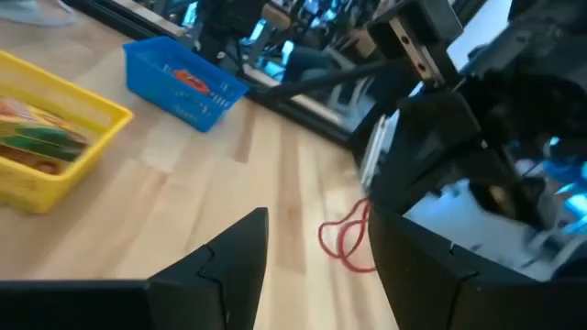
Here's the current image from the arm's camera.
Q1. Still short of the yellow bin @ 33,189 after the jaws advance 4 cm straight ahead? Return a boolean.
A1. True

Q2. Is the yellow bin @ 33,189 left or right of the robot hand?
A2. left

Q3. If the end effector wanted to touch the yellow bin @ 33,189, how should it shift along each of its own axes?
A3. 19.3 cm to the left, then 2.9 cm down, then 9.0 cm forward

